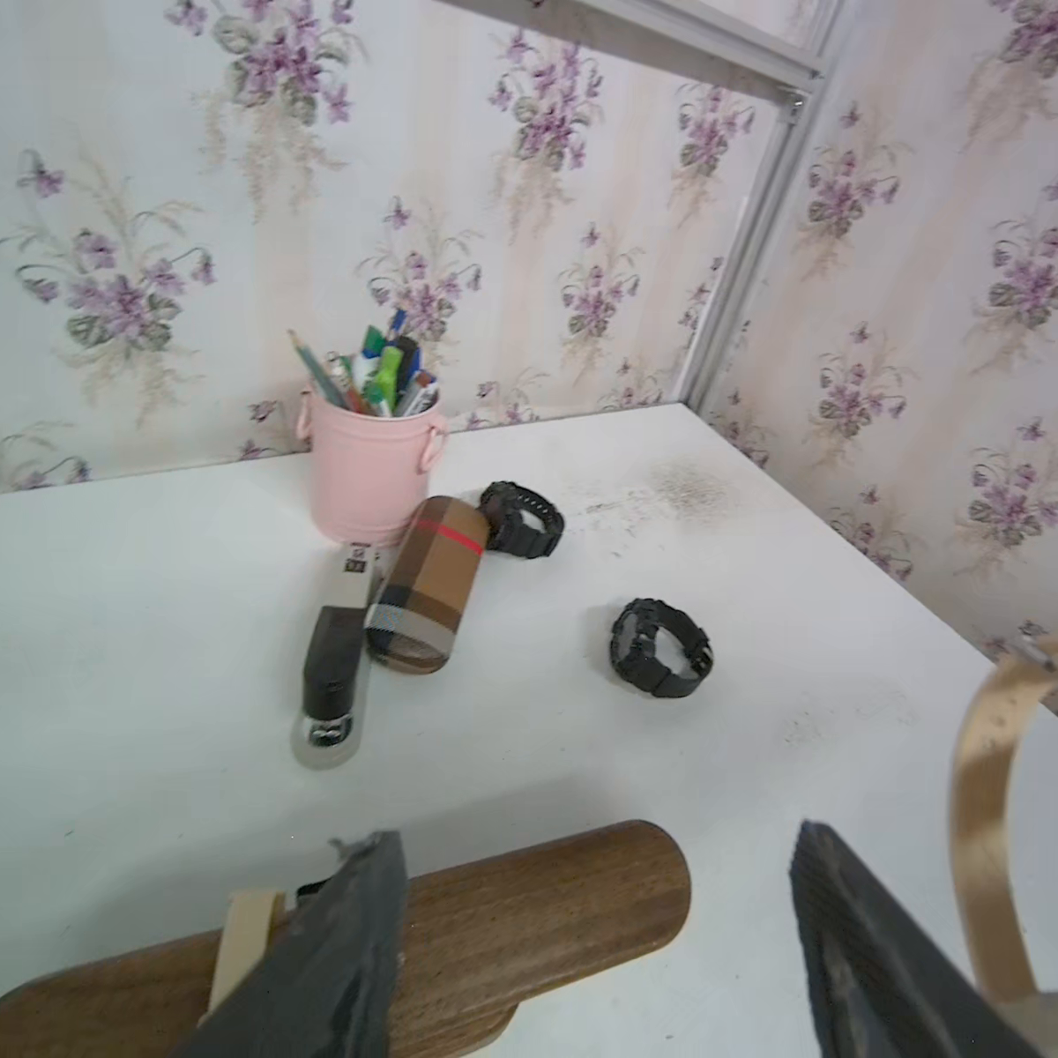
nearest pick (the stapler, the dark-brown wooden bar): The dark-brown wooden bar
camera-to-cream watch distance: 13.2cm
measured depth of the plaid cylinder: 41.8cm
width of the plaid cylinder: 5.7cm
